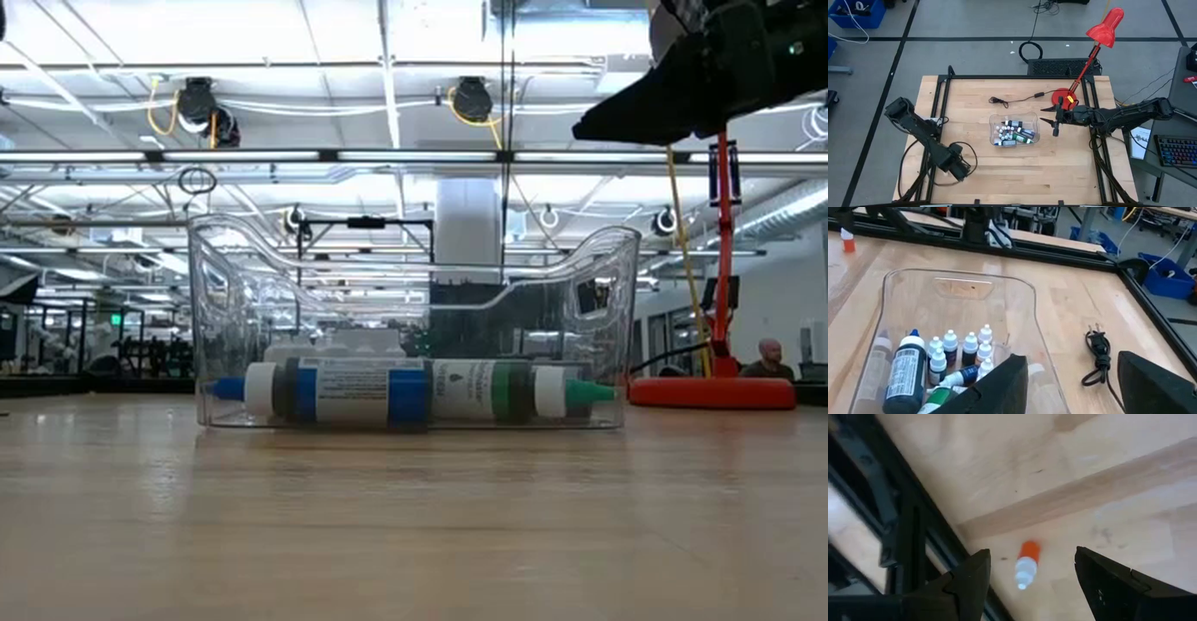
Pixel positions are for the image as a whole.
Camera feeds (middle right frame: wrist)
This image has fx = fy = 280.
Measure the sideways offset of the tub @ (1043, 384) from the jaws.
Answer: left by 1.4 cm
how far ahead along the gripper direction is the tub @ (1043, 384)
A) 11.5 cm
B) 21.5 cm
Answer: B
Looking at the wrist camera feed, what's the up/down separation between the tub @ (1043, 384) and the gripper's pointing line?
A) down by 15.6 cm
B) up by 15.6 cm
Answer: A
